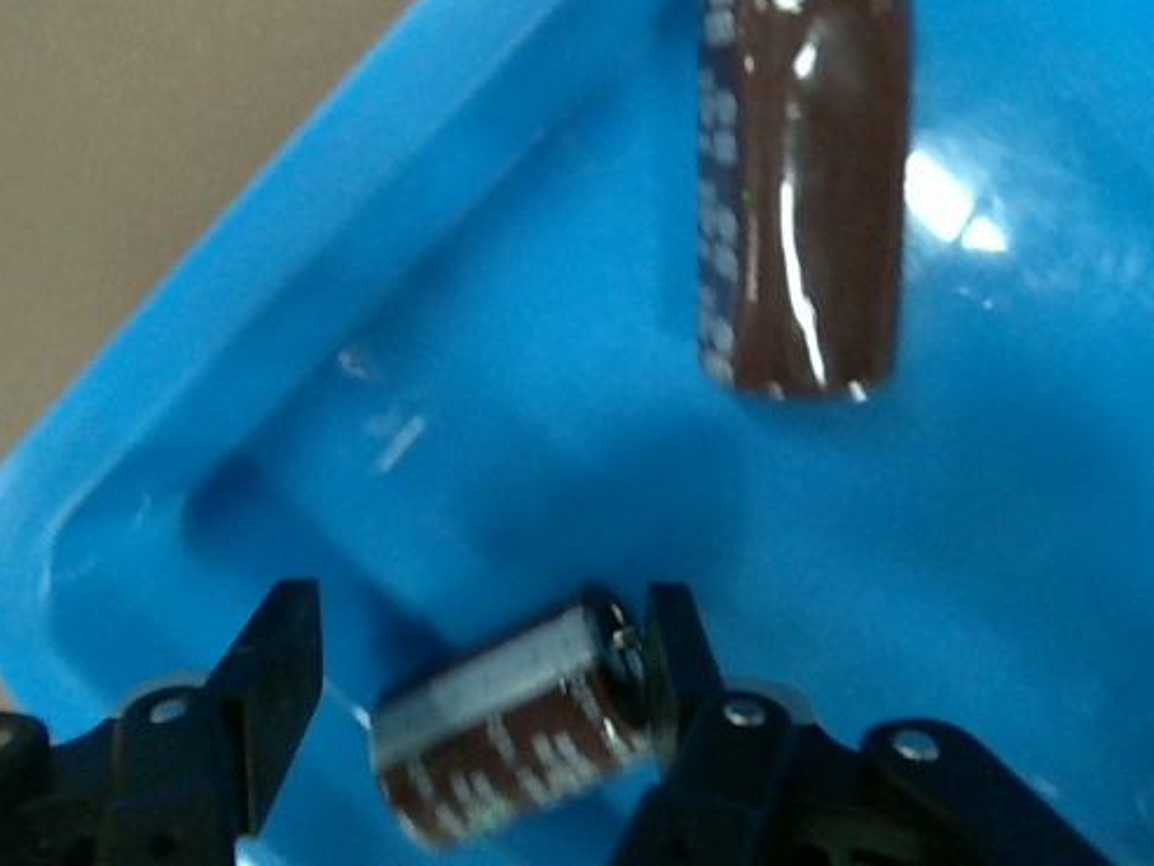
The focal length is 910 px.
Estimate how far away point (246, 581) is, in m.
0.169
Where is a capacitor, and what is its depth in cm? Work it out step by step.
Pixel: (532, 719)
Edge pixels: (478, 654), (555, 801)
Span in the image = sqrt((555 - 478)^2 + (801 - 654)^2) = 166 px
Physical span ≈ 2.7 cm
Depth = focal length * physical span / span in the image = 910 * 2.7 / 166 = 14.8 cm
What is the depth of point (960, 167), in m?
0.143
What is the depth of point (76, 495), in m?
0.134
